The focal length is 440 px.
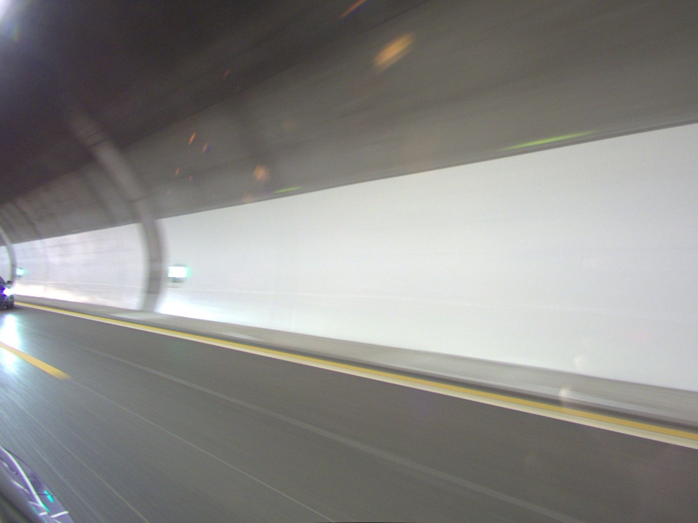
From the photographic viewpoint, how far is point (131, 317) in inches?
525

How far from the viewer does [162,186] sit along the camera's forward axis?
13.2 metres

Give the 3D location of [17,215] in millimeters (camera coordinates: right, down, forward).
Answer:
(-17601, -2385, 23991)

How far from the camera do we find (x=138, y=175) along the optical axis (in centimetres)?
1377

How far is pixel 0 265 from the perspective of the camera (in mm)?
31120

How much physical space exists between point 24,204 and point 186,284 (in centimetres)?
1449

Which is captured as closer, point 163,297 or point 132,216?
point 163,297

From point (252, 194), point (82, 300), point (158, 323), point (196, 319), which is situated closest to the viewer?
point (252, 194)

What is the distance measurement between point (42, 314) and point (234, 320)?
8.71 meters

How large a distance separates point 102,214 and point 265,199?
10.1 m

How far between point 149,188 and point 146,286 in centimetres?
358

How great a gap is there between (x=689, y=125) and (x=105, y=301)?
18906 mm

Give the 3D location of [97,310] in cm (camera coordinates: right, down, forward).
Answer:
(-883, 169, 1574)

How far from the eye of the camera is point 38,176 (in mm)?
18436

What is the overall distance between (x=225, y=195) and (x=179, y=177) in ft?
6.13

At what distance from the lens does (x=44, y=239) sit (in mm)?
23242

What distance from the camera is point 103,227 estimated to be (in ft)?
58.0

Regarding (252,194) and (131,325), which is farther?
(131,325)

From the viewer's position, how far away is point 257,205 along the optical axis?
1065 centimetres

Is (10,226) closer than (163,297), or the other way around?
(163,297)

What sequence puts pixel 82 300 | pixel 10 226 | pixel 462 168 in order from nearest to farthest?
pixel 462 168
pixel 82 300
pixel 10 226

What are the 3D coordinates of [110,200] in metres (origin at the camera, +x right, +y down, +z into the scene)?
(-8.56, -2.14, 16.06)

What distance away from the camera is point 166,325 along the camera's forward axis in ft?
36.8
